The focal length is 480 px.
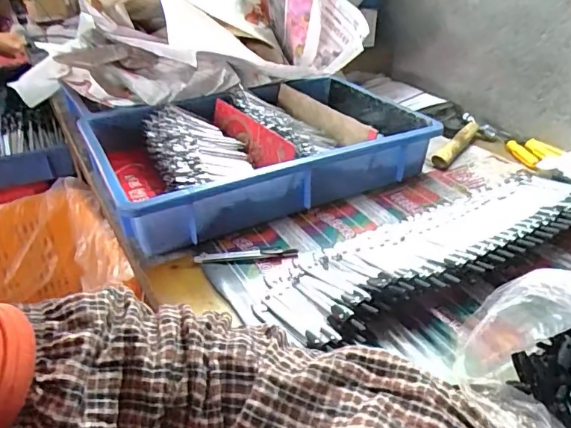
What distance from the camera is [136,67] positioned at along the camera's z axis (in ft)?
2.48

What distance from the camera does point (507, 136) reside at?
0.77 meters

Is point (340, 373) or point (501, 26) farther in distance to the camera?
point (501, 26)

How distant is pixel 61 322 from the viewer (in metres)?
0.26

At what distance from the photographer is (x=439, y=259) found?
0.47m

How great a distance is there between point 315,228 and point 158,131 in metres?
0.28

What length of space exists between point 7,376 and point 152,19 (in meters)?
0.60

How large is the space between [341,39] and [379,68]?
10.38 inches

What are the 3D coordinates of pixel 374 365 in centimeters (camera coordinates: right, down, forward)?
(4.9, 8.3, 26.2)

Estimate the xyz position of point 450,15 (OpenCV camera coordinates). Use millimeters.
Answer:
(277, -334, 803)

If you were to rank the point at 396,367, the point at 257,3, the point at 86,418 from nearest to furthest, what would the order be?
the point at 86,418 < the point at 396,367 < the point at 257,3

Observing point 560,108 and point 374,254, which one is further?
point 560,108

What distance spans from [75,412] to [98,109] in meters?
0.62

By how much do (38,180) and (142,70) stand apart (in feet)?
1.37

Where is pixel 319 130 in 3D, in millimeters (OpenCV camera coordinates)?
(49, -119, 682)

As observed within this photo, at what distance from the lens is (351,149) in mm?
581

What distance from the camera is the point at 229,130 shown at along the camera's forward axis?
2.308 feet

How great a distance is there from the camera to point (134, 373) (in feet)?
0.83

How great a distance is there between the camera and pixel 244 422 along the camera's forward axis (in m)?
0.24

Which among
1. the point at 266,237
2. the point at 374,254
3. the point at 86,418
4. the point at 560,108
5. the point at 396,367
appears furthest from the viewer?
the point at 560,108

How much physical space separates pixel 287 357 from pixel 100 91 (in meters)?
0.59

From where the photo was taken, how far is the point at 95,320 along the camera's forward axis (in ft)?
0.84

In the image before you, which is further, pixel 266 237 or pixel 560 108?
pixel 560 108
